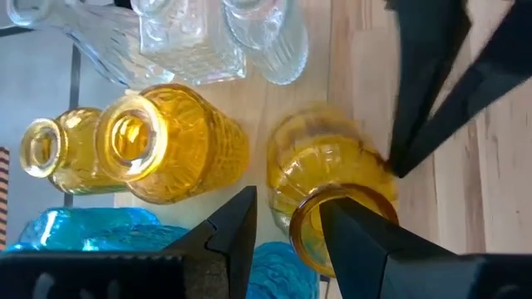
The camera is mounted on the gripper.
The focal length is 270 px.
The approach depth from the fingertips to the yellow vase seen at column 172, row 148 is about 3.2 centimeters.
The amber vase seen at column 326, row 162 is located 2.0 centimeters from the end effector's fingertips.
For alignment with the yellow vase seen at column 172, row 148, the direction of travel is left.
